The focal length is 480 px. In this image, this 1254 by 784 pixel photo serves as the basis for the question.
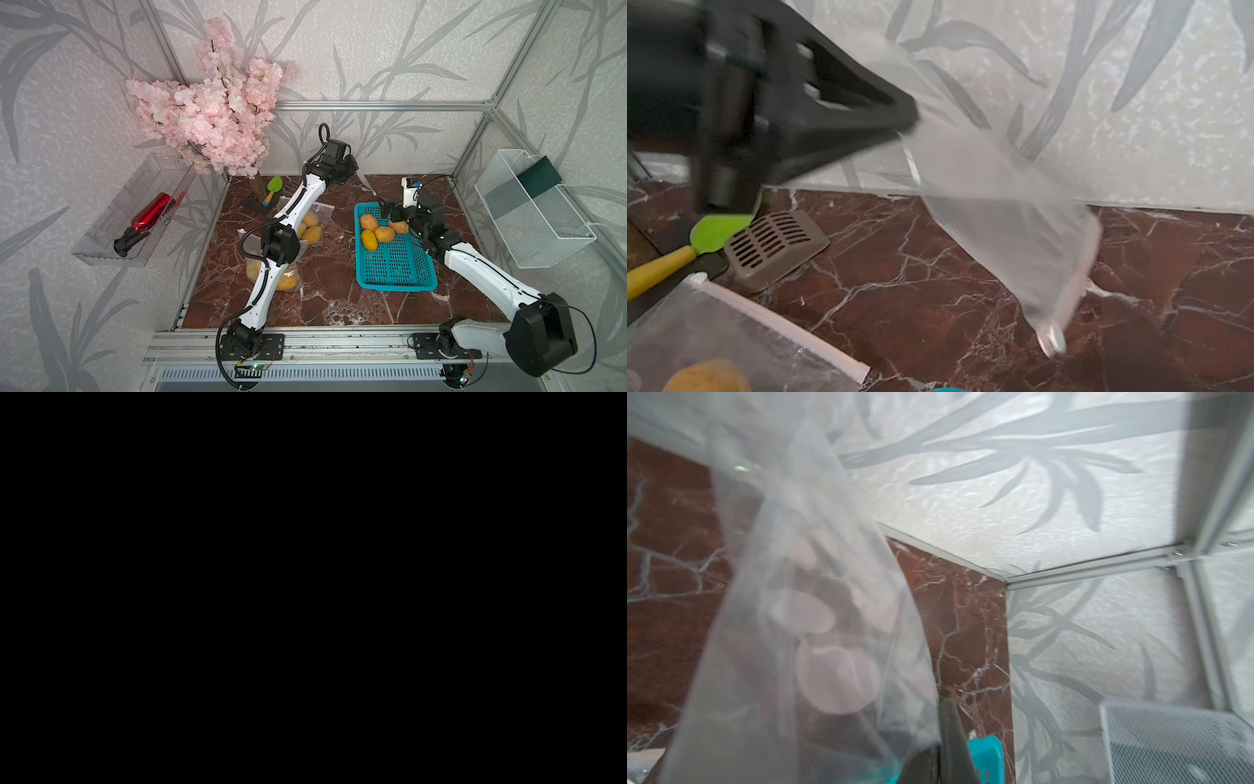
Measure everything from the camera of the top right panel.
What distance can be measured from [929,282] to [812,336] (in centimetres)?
11.6

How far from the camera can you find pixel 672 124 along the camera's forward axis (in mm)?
194

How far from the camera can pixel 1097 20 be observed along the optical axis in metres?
0.418

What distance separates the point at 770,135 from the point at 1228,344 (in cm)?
34.9

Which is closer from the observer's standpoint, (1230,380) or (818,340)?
(1230,380)

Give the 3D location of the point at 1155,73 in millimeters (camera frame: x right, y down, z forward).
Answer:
(195, -102, 424)

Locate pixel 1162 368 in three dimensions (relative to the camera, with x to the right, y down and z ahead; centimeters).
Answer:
(17.2, 12.4, 34.9)

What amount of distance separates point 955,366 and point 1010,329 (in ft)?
0.184

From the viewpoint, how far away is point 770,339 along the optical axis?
45.5 cm

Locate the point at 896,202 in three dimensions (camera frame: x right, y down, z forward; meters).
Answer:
(-0.049, 0.010, 0.587)

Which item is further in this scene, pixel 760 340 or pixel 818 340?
pixel 760 340

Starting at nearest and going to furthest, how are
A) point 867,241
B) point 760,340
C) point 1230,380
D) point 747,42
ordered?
point 747,42
point 1230,380
point 760,340
point 867,241

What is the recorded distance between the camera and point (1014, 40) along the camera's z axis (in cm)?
45.9

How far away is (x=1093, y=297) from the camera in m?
0.414

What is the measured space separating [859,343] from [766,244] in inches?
6.81

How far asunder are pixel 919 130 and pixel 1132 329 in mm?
245

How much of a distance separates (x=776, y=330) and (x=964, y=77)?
0.950ft

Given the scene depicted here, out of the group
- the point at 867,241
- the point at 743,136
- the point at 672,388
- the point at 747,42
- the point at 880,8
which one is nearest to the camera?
the point at 747,42

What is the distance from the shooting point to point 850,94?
10.08 inches

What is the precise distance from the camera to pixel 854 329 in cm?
46.2

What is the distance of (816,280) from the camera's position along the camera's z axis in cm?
52.5

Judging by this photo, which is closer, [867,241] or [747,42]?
[747,42]

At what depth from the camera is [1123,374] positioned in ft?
1.163
